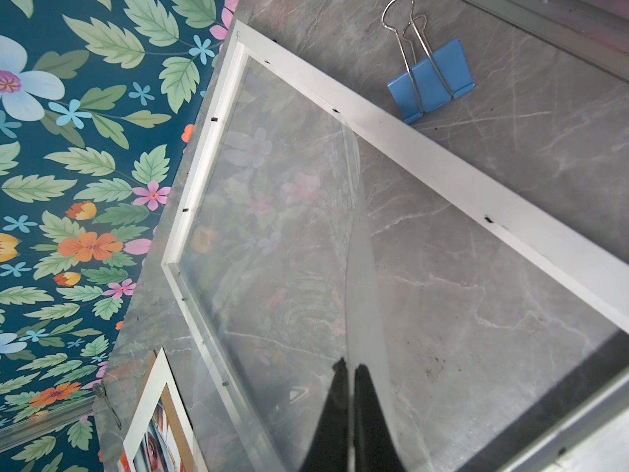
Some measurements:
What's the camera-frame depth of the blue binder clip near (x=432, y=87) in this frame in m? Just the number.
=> 0.170
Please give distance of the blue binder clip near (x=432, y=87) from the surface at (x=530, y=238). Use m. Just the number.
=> 0.111
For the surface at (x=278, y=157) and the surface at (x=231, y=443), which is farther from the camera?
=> surface at (x=231, y=443)
